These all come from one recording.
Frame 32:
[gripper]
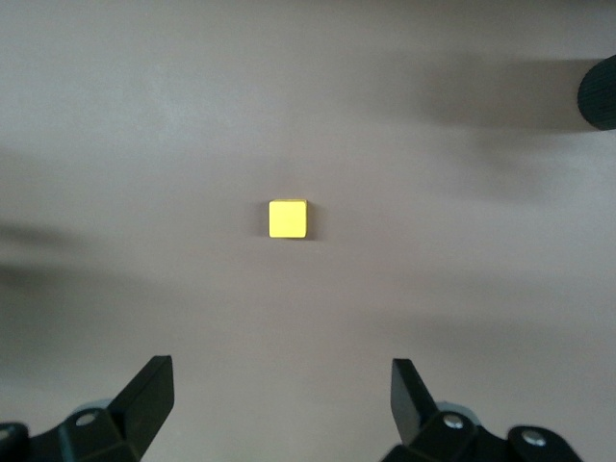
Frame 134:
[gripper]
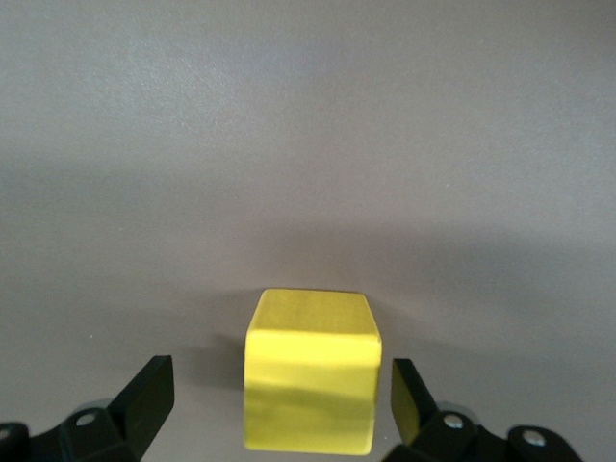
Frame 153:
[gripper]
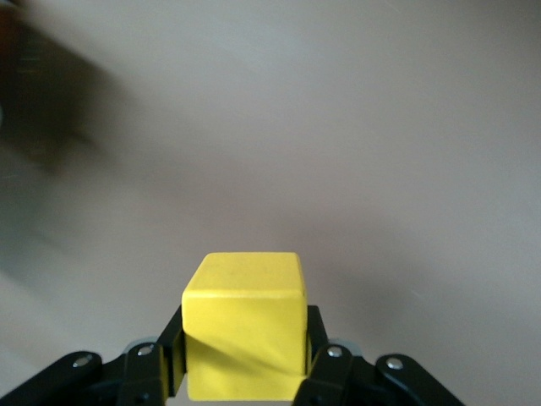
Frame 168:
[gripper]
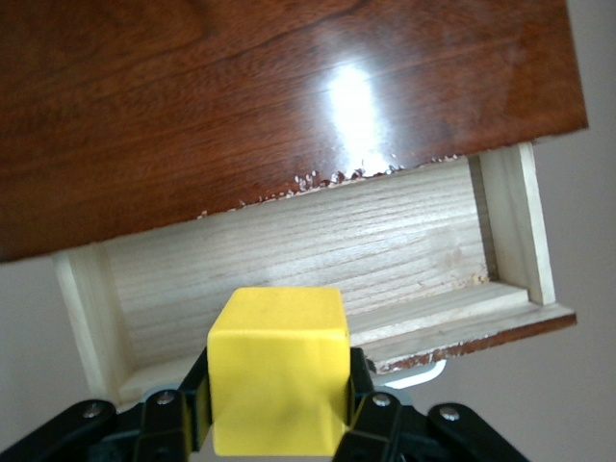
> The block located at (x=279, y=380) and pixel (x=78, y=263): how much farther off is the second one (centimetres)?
The depth of pixel (x=78, y=263) minus the depth of the block located at (x=279, y=380) comes out to 11.7 cm.
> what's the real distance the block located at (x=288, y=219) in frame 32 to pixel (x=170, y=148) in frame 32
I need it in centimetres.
The straight-line distance between the block located at (x=288, y=219) in frame 32 and pixel (x=170, y=148) in frame 32 is 21.0 cm.
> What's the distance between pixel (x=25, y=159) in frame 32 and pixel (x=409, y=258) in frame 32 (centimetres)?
Taking depth into account, pixel (x=25, y=159) in frame 32 and pixel (x=409, y=258) in frame 32 are 60.3 cm apart.
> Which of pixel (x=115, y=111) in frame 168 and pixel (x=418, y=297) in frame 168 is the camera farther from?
Of pixel (x=115, y=111) in frame 168 and pixel (x=418, y=297) in frame 168, the one farther from the camera is pixel (x=418, y=297) in frame 168.
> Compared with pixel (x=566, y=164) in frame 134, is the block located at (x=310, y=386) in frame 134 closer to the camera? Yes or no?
yes
